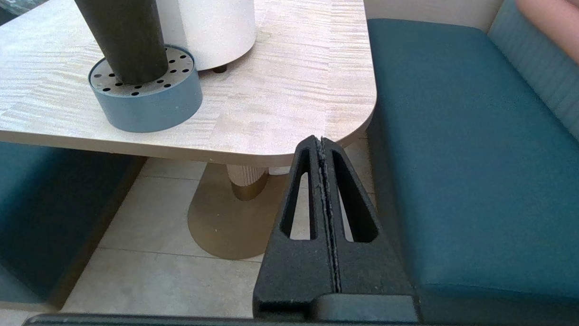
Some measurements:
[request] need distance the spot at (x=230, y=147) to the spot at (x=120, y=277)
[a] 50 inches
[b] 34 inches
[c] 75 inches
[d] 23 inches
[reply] b
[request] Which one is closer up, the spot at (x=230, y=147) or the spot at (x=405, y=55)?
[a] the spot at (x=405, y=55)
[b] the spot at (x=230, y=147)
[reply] b
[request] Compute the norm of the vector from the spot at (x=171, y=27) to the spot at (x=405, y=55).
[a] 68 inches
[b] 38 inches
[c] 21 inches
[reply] b
